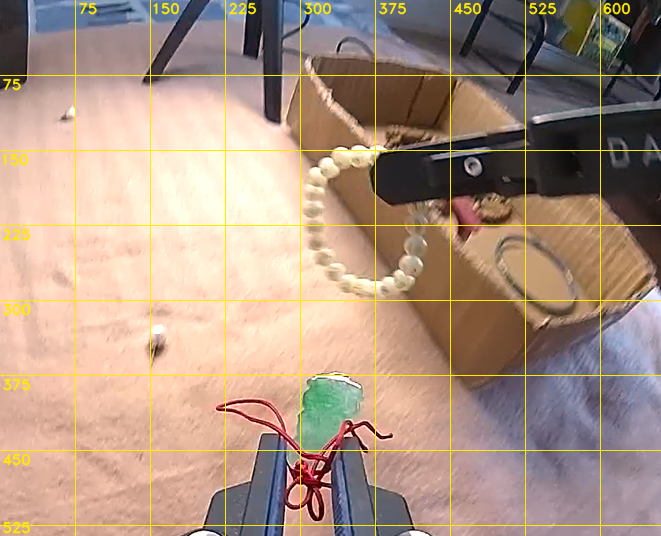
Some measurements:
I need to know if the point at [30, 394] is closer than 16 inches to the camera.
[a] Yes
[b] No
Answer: a
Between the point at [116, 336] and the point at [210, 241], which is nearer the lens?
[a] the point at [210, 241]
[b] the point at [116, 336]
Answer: b
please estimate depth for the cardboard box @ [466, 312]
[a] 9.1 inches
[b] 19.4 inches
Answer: a
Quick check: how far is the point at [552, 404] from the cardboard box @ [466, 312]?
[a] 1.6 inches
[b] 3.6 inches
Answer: b
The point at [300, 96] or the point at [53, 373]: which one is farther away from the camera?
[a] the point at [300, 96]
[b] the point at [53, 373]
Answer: a
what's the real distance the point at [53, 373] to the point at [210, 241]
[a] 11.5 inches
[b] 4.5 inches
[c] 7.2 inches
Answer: b
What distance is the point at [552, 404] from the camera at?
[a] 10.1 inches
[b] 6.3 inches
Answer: a
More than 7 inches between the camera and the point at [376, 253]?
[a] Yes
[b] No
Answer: a
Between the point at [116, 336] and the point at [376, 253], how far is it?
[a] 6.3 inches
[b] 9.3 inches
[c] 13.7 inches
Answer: a
